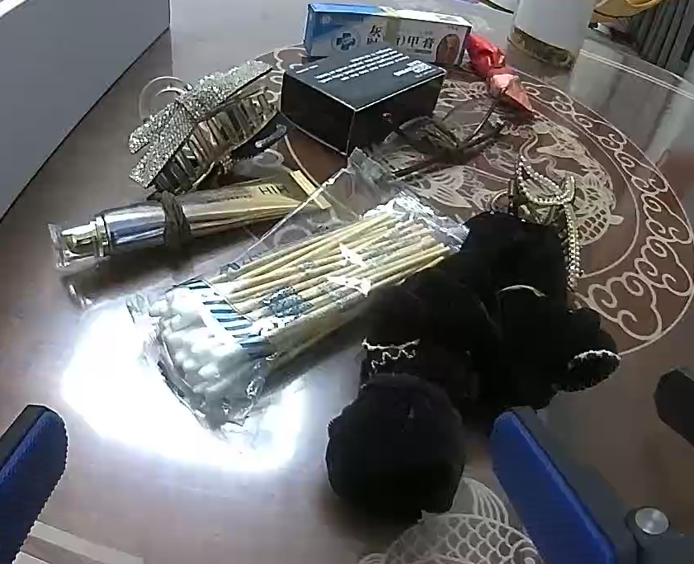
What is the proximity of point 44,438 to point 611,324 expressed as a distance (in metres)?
0.261

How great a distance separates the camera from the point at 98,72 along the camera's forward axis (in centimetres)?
29.7

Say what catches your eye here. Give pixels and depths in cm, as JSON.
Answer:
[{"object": "blue-white box", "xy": [388, 30], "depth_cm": 37.9}, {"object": "black box", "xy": [363, 92], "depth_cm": 28.8}, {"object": "glittery clip", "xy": [202, 112], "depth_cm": 22.9}, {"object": "silver tube", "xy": [155, 220], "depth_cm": 21.5}, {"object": "dark glossy table", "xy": [206, 519], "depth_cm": 15.7}]

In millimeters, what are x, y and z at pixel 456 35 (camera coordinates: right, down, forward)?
(101, -211, 398)

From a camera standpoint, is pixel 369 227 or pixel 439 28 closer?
pixel 369 227

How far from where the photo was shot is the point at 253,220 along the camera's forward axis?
24.5 cm

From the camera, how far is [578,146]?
36.9 cm

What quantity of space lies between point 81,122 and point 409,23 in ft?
0.879

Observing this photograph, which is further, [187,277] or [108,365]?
[187,277]

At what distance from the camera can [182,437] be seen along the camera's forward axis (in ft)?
0.575

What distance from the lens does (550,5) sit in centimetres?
43.7

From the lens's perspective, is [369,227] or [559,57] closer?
[369,227]

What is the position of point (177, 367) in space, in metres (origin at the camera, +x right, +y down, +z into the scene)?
(-0.061, 0.032, 0.177)

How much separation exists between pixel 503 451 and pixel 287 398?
10.3cm

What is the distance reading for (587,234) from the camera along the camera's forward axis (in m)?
0.296

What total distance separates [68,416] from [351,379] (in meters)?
0.114

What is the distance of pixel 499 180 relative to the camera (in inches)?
12.39

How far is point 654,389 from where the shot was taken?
22.6cm
